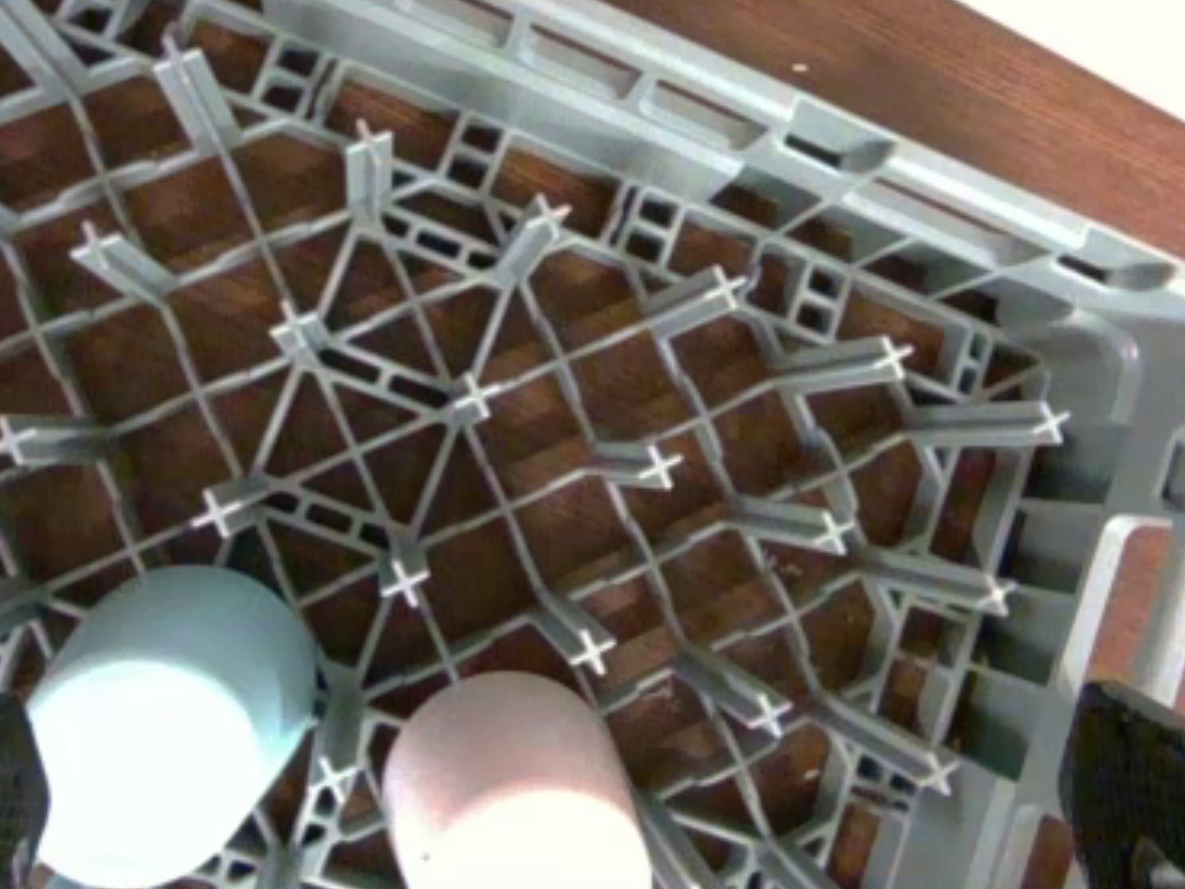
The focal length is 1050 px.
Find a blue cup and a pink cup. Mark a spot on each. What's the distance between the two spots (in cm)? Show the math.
Blue cup: at (175, 723), depth ≈ 24.6 cm
Pink cup: at (509, 810), depth ≈ 25.7 cm
Difference across the image ≈ 8.2 cm
Depth difference = 25.7 − 24.6 = 1.1 cm
Distance = √(difference across the image² + depth difference²) = √(8.2² + 1.1²) = 8.3 cm
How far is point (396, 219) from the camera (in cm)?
36.1
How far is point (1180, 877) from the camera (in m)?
0.081
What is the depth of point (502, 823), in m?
0.256
